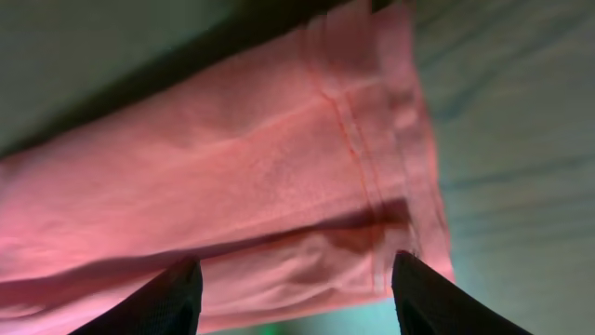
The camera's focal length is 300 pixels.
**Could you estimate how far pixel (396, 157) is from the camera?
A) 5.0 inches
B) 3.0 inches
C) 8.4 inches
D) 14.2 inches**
A)

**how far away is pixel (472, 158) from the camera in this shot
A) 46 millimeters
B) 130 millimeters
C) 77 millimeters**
B)

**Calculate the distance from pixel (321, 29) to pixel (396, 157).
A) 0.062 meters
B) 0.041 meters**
A)

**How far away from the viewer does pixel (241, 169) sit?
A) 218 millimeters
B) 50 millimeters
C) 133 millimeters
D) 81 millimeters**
C)

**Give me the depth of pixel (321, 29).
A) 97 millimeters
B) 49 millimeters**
A)

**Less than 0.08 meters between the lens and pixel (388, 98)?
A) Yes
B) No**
B)

